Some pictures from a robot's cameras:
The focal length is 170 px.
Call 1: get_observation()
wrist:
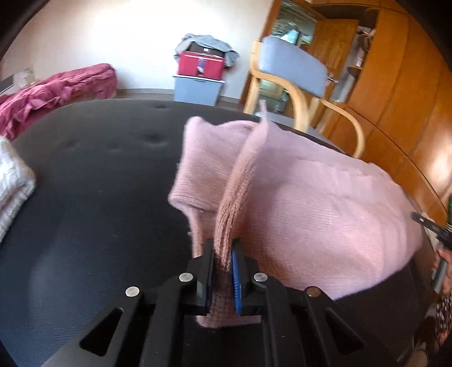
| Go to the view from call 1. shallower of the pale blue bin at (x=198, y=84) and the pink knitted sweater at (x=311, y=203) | The pink knitted sweater. |
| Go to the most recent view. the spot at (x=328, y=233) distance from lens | 14.9 centimetres. |
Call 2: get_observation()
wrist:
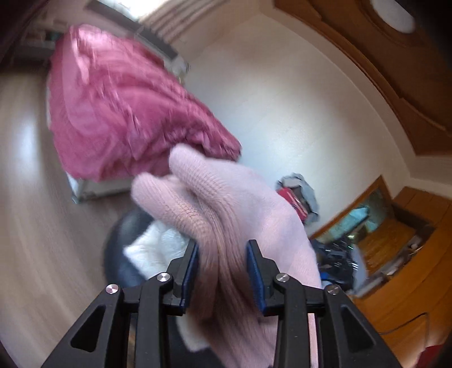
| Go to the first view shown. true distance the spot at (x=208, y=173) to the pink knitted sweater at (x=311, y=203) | 11.2 centimetres. |
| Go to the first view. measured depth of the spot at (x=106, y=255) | 10.1 centimetres. |
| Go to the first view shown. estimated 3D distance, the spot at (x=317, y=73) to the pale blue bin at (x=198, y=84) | 141.2 centimetres. |
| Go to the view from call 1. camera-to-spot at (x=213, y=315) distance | 9.2 centimetres. |
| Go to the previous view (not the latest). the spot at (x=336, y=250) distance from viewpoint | 13.7 centimetres. |
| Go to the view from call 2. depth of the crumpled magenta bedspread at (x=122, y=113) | 41.3 centimetres. |
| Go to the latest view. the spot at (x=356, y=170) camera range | 214.1 centimetres. |
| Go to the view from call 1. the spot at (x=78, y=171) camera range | 14.6 centimetres. |
